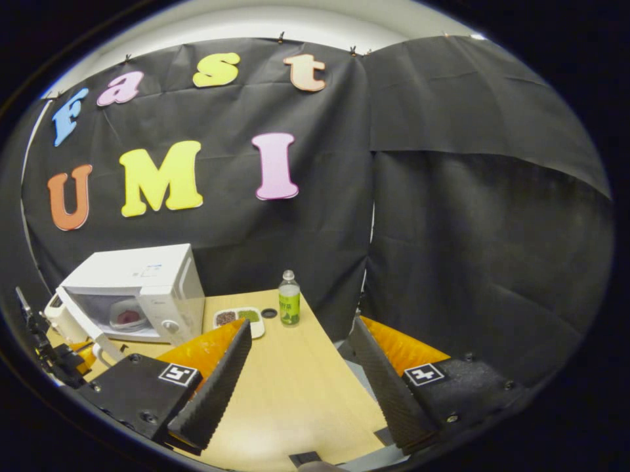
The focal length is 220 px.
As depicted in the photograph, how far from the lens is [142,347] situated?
0.374 meters

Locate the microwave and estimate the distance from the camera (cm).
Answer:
(148,278), 37.3 cm

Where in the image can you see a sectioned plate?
(253, 317)

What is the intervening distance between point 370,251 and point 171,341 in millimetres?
909

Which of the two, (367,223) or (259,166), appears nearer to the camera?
(259,166)

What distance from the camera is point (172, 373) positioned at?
2.12 inches

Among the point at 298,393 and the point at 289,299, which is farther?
the point at 289,299

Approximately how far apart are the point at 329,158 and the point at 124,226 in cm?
89.6

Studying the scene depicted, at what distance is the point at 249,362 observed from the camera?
433 millimetres

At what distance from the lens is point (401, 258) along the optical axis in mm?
808

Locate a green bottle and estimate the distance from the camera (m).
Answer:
[287,300], 0.538 m

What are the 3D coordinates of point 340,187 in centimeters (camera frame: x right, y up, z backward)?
(11.2, 23.2, -86.3)

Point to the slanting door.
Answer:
[84,322]

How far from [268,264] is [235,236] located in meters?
0.197

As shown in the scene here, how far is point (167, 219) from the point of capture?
66.2 cm

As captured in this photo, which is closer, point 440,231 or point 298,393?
point 298,393

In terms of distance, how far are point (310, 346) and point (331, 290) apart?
52.2 centimetres

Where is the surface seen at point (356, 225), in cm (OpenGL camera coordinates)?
(19.0, 5.3, -93.7)

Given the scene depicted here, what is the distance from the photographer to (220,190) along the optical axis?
0.707m

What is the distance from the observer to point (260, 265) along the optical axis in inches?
33.62

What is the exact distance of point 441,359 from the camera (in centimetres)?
7.7
